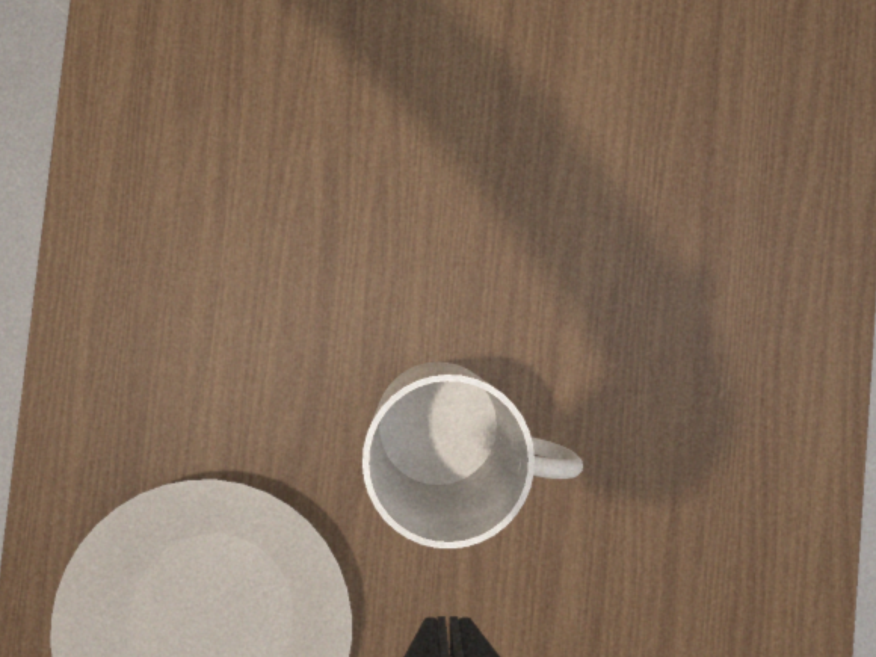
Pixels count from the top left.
nearest fingertip candidate the plate located at [201, 607] vs the mug located at [453, 456]: the mug
TCP centering move for pixel [262, 118]: 11.0cm left, then 21.1cm up
pixel [138, 610] horizontal side vs hand: left
